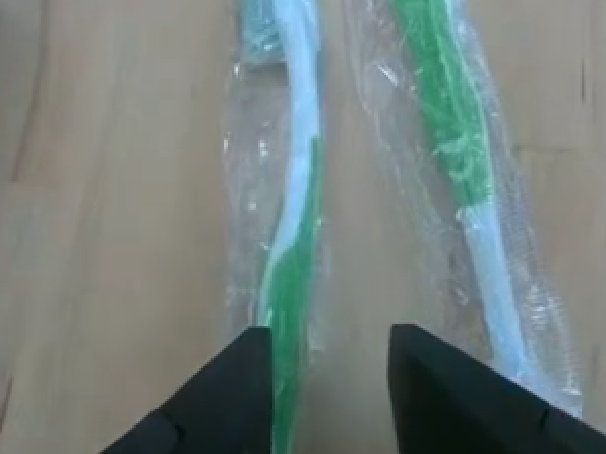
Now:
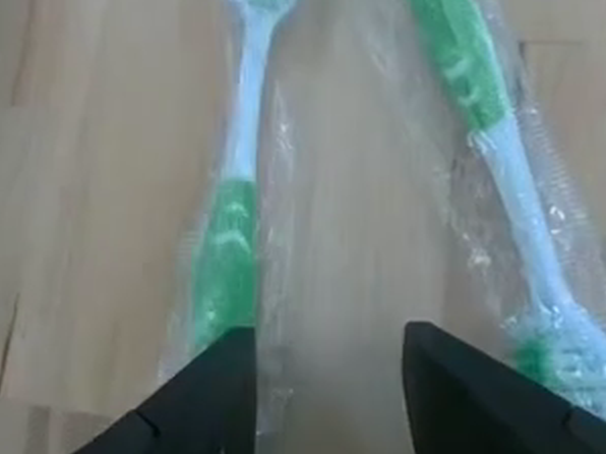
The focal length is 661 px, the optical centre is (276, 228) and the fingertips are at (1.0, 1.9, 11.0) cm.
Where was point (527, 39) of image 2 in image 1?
[521, 144]
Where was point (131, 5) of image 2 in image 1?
[138, 87]
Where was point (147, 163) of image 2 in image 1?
[151, 242]
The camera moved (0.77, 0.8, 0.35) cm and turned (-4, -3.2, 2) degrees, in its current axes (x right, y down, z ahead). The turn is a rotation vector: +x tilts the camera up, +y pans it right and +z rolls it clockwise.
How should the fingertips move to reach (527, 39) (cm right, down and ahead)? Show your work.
In image 1: (521, 144)
Lens distortion: small
Without the rotation = (521, 144) rotated by (4, 3.2, -2) degrees = (563, 85)
Parallax in y = 85 - 39 = 46 px
Pixels from centre = 85 - 228 = -143 px
Depth = (focal length · move down - pixels from centre · move ahead) / parallax = (661 · 0.8 - (-143) · 0.35) / 46 = (528.8 - (-50.05)) / 46 = 578.85 / 46 = 12.6 cm
Right of the camera = (x - centre x) · depth / focal length = (527 - 276) · 12.6 / 661 = 4.8 cm
Down from the camera = (y - centre y) · depth / focal length = (39 - 228) · 12.6 / 661 = -3.6 cm
From the fingertips = (right, down, depth) - fingertips = (4.8, -3.6, 12.6) - (1.0, 1.9, 11.0) = (3.8, -5.5, 1.6) cm
If I closed now, would that point be between the fingertips? no
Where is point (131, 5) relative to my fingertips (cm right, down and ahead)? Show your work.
In image 1: (138, 87)
Lens distortion: small
Without the rotation = (138, 87) rotated by (4, 3.2, -2) degrees = (168, 44)
Parallax in y = 44 - 5 = 39 px
Pixels from centre = 44 - 228 = -184 px
Depth = (focal length · move down - pixels from centre · move ahead) / parallax = (661 · 0.8 - (-184) · 0.35) / 39 = (528.8 - (-64.4)) / 39 = 593.2 / 39 = 15.2 cm
Right of the camera = (x - centre x) · depth / focal length = (131 - 276) · 15.2 / 661 = -3.3 cm
Down from the camera = (y - centre y) · depth / focal length = (5 - 228) · 15.2 / 661 = -5.1 cm
From the fingertips = (right, down, depth) - fingertips = (-3.3, -5.1, 15.2) - (1.0, 1.9, 11.0) = (-4.3, -7.0, 4.2) cm
If I closed now, would that point be between the fingertips? no
